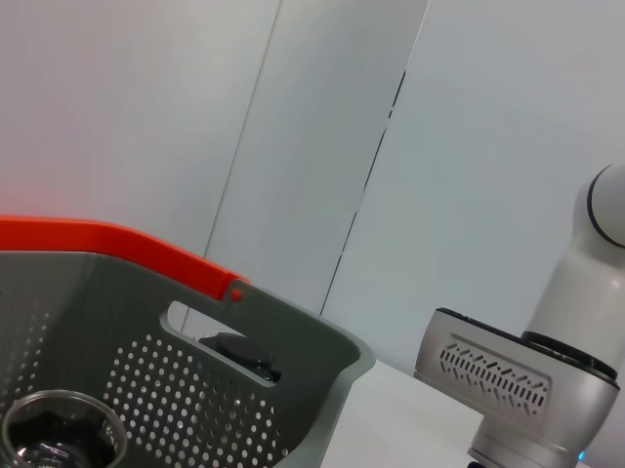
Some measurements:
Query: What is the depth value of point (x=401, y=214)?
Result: 36.2 in
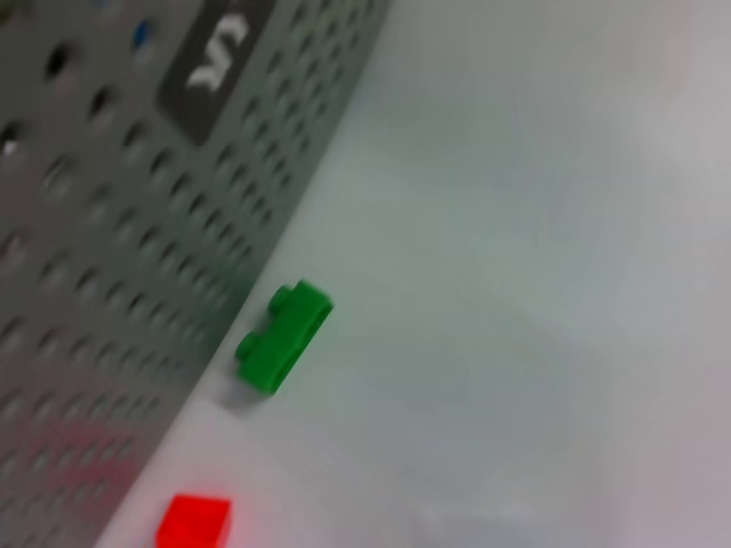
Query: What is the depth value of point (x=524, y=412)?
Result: 7.6 in
